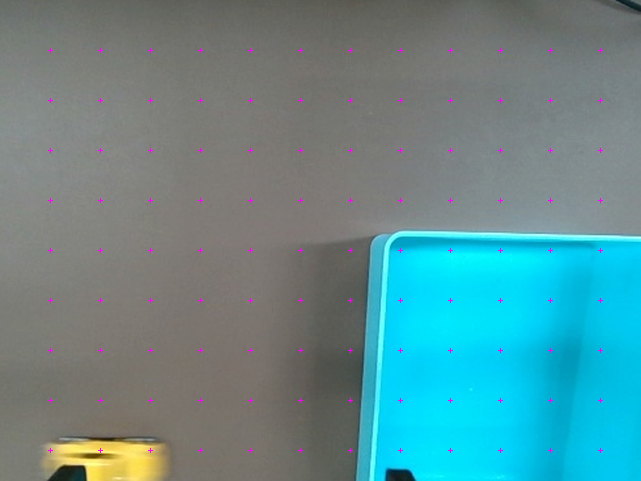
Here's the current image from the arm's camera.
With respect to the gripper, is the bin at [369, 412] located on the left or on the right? right
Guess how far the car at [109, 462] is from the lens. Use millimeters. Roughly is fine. 522 millimetres
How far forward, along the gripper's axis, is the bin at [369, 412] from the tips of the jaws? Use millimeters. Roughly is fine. 282 millimetres
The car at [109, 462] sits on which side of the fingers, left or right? left
